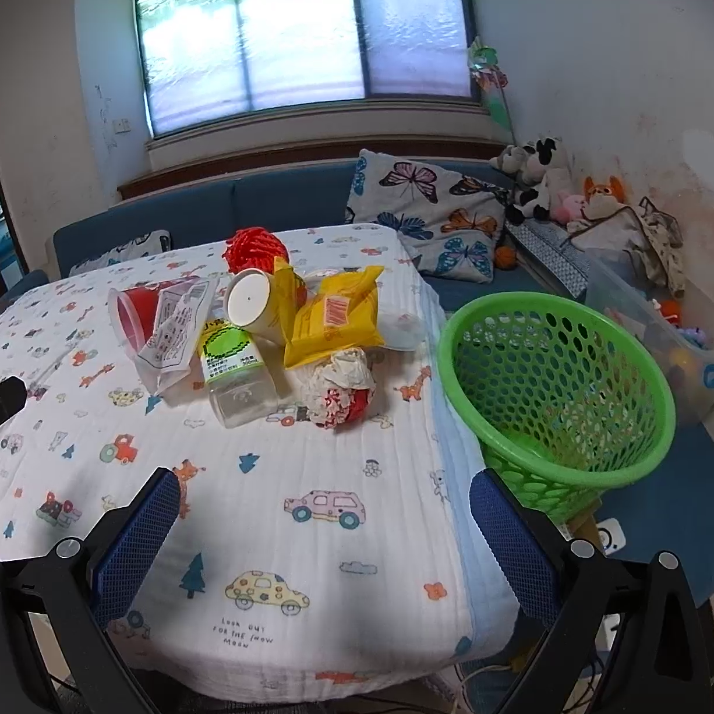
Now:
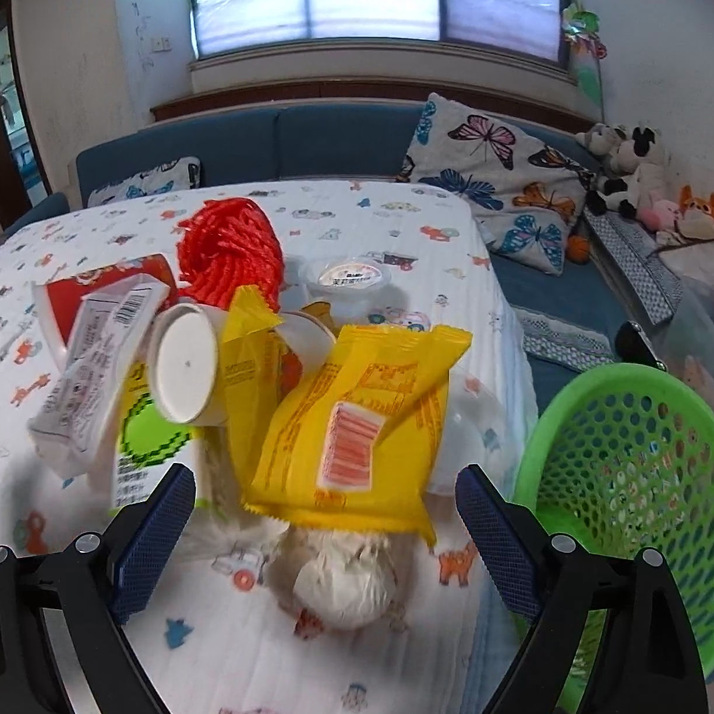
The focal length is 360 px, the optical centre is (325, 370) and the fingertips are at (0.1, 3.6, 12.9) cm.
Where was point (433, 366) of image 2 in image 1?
[367, 280]
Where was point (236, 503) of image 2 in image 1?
[279, 369]
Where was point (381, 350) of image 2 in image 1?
[343, 282]
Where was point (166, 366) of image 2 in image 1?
[234, 304]
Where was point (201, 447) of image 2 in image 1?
[255, 346]
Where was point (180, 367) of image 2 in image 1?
[244, 301]
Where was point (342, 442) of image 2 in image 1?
[332, 309]
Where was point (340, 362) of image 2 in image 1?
[324, 291]
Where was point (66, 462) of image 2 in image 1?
[158, 383]
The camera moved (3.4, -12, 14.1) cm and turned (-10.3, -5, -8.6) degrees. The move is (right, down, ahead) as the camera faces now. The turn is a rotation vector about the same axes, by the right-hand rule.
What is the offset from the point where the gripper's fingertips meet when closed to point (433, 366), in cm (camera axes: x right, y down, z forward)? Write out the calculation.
Same point in image 1: (367, 280)
Lens distortion: small
Without the rotation = (367, 280) rotated by (10.3, 5, 8.6) degrees = (422, 216)
Parallax in y = 216 - 366 = -150 px
Pixels from centre = 216 - 370 = -154 px
Depth = (focal length · move down - pixels from centre · move ahead) / parallax = (360 · (-12) - (-154) · 14.1) / (-150) = (-4320 - (-2171.4)) / (-150) = -2148.6 / (-150) = 14.3 cm
Right of the camera = (x - centre x) · depth / focal length = (433 - 325) · 14.3 / 360 = 4.3 cm
Down from the camera = (y - centre y) · depth / focal length = (366 - 370) · 14.3 / 360 = -0.2 cm
Offset = (right, down, depth) - fingertips = (4.3, -0.2, 14.3) - (0.1, 3.6, 12.9) = (4.2, -3.8, 1.4) cm
Between the fingers? no
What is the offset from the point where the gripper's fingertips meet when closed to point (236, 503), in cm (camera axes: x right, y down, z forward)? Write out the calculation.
Same point in image 1: (279, 369)
Lens distortion: small
Without the rotation = (279, 369) rotated by (10.3, 5, 8.6) degrees = (316, 299)
Parallax in y = 299 - 503 = -204 px
Pixels from centre = 299 - 370 = -71 px
Depth = (focal length · move down - pixels from centre · move ahead) / parallax = (360 · (-12) - (-71) · 14.1) / (-204) = (-4320 - (-1001.1)) / (-204) = -3318.9 / (-204) = 16.3 cm
Right of the camera ≈ -4.3 cm
Down from the camera ≈ 6.5 cm
Offset = (right, down, depth) - fingertips = (-4.3, 6.5, 16.3) - (0.1, 3.6, 12.9) = (-4.4, 2.9, 3.4) cm
Between the fingers? no
